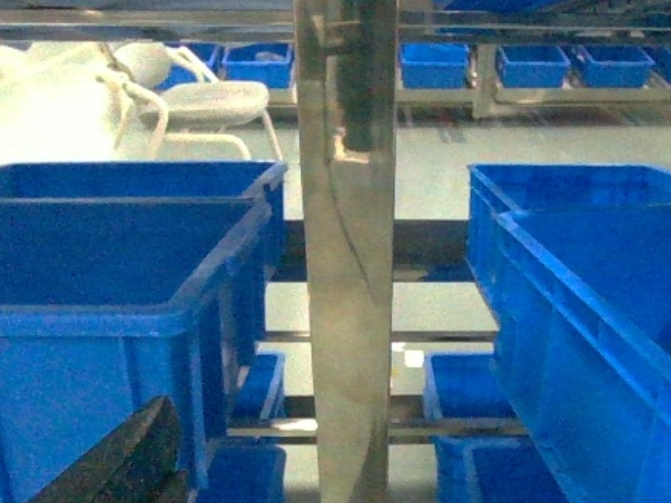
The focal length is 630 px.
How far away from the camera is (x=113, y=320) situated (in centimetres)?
40.0

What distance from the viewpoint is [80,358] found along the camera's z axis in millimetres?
409

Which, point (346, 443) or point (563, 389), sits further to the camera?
point (563, 389)

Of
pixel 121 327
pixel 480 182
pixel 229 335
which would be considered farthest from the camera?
pixel 480 182

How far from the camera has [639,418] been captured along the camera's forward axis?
344 millimetres

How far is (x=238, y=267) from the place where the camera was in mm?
544

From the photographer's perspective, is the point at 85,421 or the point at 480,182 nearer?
the point at 85,421

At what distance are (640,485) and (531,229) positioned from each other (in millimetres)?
303

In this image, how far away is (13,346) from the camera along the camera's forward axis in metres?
0.409

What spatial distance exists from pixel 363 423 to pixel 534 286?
0.257 metres

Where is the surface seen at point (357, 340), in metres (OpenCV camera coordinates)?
(0.010, 0.040, 0.284)

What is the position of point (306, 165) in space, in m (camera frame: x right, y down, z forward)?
(-0.011, -0.033, 0.245)

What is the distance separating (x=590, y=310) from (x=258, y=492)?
65.1cm

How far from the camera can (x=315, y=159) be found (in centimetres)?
24.5

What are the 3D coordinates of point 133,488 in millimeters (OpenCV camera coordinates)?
(-28, 33, 87)

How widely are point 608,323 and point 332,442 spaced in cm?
18.7

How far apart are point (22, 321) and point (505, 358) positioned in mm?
404

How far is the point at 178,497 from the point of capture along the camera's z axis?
3.85 inches

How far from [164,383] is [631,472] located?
29.7cm

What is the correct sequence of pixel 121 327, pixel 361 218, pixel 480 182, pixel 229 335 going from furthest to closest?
pixel 480 182 → pixel 229 335 → pixel 121 327 → pixel 361 218

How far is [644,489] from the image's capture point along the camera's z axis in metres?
0.338

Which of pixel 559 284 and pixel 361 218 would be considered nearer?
pixel 361 218

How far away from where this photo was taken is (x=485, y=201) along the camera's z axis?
82.6 centimetres
